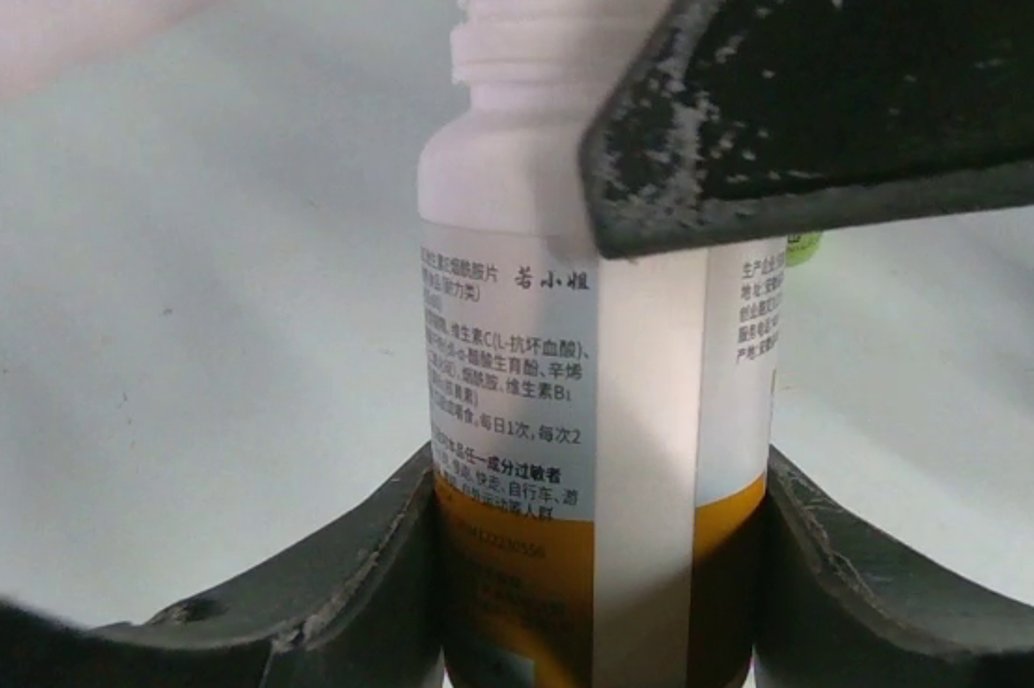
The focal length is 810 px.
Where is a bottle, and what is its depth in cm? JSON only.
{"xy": [600, 360], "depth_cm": 9.3}
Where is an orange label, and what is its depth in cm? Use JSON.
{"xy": [517, 558], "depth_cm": 10.3}
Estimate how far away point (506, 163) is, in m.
0.09
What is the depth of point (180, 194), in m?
0.49
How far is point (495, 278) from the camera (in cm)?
9.3
